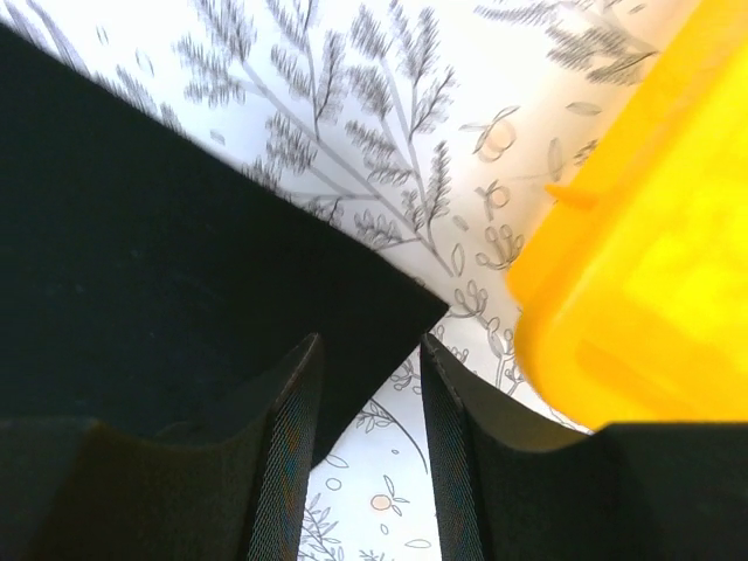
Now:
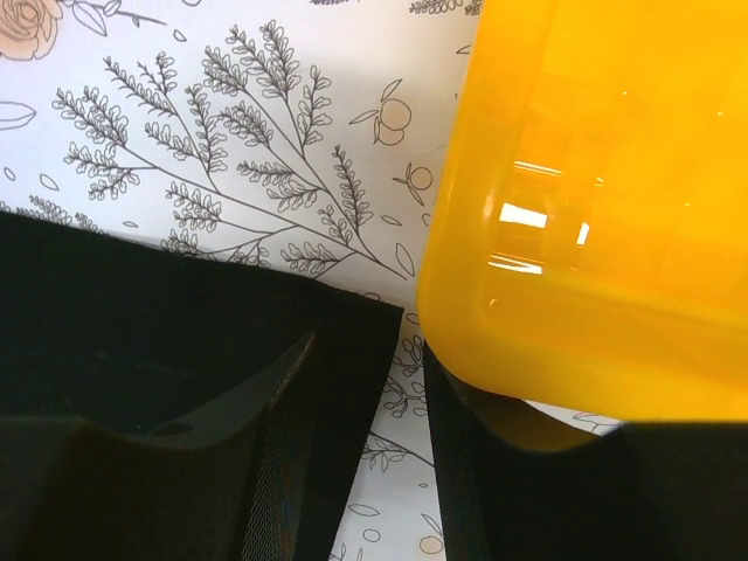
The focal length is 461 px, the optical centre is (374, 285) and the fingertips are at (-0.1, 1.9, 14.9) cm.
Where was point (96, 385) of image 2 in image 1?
[117, 282]
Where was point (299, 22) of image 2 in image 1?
[455, 23]
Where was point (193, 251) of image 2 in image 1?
[272, 187]
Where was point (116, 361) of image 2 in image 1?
[149, 265]
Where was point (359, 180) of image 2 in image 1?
[450, 178]
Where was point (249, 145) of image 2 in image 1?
[365, 109]
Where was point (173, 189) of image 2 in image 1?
[275, 121]
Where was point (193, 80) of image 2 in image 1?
[337, 27]
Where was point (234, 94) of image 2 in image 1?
[370, 57]
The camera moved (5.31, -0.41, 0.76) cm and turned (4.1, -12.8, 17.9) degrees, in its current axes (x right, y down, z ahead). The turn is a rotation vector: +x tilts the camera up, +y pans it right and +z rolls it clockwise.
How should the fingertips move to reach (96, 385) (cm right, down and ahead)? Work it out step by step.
In image 1: (117, 282)
Lens distortion: small
Without the rotation = (117, 282) rotated by (-4.1, 12.8, -17.9) degrees = (251, 371)
Disparity in x = 251 - 96 = 155 px
Pixels from centre = 251 - 374 = -123 px
Depth = (focal length · move right - pixels from centre · move ahead) / disparity = (461 · 5.31 - (-123) · 0.76) / 155 = (2447.91 - (-93.48)) / 155 = 2541.39 / 155 = 16.4 cm
Right of the camera = (x - centre x) · depth / focal length = (96 - 374) · 16.4 / 461 = -9.9 cm
Down from the camera = (y - centre y) · depth / focal length = (385 - 285) · 16.4 / 461 = 3.6 cm
Offset = (right, down, depth) - fingertips = (-9.9, 3.6, 16.4) - (-0.1, 1.9, 14.9) = (-9.8, 1.7, 1.5) cm
Between the fingers? no
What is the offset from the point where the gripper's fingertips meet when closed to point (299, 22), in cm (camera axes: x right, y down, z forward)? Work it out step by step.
In image 1: (455, 23)
Lens distortion: small
Without the rotation = (455, 23) rotated by (-4.1, 12.8, -17.9) degrees = (477, 26)
Disparity in x = 477 - 299 = 178 px
Pixels from centre = 477 - 374 = 103 px
Depth = (focal length · move right - pixels from centre · move ahead) / disparity = (461 · 5.31 - 103 · 0.76) / 178 = (2447.91 - 78.28) / 178 = 2369.63 / 178 = 13.3 cm
Right of the camera = (x - centre x) · depth / focal length = (299 - 374) · 13.3 / 461 = -2.2 cm
Down from the camera = (y - centre y) · depth / focal length = (22 - 285) · 13.3 / 461 = -7.6 cm
Offset = (right, down, depth) - fingertips = (-2.2, -7.6, 13.3) - (-0.1, 1.9, 14.9) = (-2.1, -9.5, -1.6) cm
Between the fingers? no
